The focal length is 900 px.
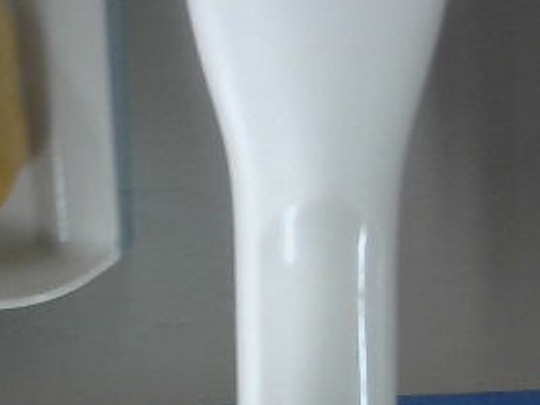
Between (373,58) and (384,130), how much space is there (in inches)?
0.40

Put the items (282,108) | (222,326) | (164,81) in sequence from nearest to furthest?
(282,108), (164,81), (222,326)

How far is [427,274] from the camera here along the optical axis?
28.6 centimetres

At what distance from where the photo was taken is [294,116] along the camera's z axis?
4.98 inches

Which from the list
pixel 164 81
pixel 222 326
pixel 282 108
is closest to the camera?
pixel 282 108

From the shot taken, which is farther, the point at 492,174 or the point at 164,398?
the point at 164,398

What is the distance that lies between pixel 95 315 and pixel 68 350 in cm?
1.7

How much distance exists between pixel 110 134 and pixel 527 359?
0.502 ft

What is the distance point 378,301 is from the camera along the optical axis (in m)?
0.130

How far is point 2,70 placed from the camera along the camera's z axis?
0.823 ft

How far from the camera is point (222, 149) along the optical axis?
0.274m

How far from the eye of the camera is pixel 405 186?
0.276m

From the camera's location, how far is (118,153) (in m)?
0.277

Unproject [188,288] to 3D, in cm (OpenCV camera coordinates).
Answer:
(-2.7, 2.8, 29.1)

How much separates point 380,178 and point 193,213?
15.7 centimetres

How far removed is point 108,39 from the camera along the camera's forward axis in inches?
10.47

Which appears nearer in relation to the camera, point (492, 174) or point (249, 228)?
point (249, 228)

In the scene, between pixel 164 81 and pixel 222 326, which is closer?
pixel 164 81

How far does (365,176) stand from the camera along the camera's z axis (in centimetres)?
12.9

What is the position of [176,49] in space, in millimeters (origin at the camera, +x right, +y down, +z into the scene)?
(-27, -44, 265)

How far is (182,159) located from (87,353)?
0.078 m

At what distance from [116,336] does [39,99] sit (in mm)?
82

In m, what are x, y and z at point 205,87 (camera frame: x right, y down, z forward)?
(-0.019, -0.033, 0.269)
